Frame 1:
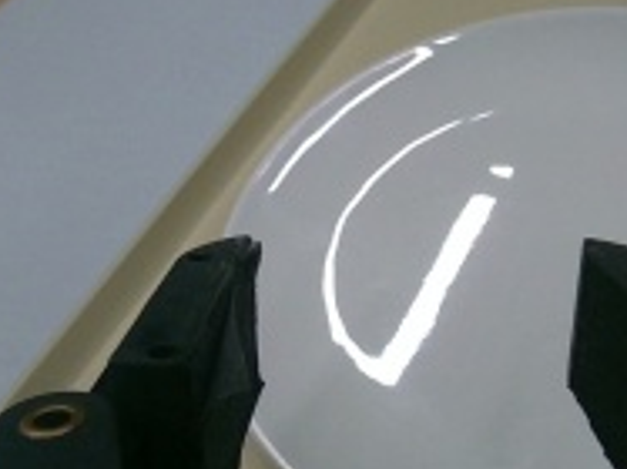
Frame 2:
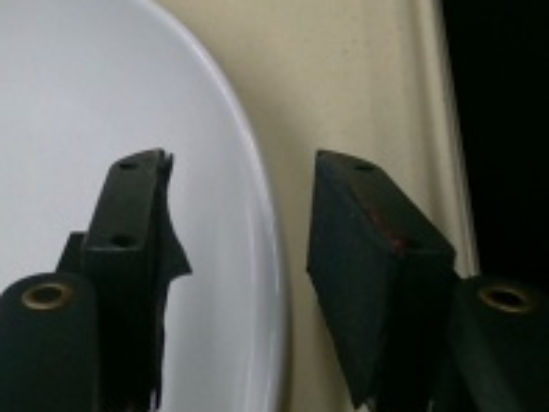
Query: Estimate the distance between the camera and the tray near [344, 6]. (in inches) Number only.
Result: 5.8
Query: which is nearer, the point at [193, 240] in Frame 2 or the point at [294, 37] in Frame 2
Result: point at [193, 240] in Frame 2
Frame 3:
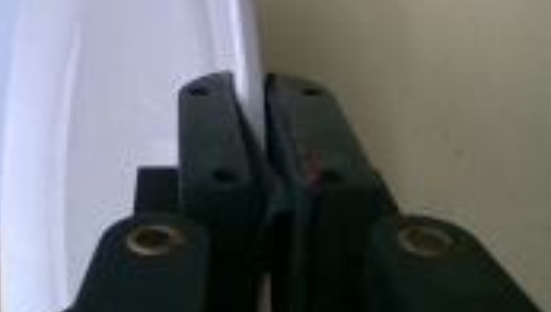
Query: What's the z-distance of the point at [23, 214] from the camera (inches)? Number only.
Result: 9.7
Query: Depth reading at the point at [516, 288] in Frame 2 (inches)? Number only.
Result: 3.1
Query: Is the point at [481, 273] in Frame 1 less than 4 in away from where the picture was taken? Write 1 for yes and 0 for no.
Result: 0
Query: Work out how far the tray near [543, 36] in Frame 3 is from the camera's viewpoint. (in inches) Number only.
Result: 6.2
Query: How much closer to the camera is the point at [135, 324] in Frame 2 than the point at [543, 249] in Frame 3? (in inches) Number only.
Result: 3.0
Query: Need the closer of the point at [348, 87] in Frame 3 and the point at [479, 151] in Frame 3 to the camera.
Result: point at [479, 151] in Frame 3
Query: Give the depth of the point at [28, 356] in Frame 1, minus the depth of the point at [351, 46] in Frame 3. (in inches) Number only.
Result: 2.4
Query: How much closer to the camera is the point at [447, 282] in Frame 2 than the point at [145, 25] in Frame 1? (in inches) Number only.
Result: 11.8
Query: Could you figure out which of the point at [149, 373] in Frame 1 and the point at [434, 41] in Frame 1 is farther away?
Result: point at [434, 41] in Frame 1
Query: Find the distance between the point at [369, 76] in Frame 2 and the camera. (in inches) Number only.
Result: 5.5
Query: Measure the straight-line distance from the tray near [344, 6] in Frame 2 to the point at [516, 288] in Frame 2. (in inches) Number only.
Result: 3.6
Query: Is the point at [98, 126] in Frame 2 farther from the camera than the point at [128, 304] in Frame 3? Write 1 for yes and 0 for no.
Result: 1
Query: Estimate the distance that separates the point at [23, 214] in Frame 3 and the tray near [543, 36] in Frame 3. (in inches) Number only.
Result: 7.1
